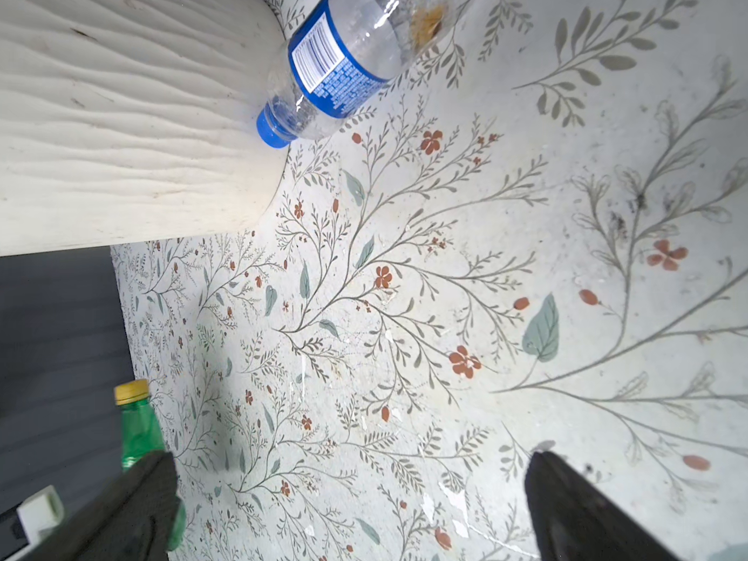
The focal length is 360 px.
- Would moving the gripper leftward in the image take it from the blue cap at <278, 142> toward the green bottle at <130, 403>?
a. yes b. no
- a
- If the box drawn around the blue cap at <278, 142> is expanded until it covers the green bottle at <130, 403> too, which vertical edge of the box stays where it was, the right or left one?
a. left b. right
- b
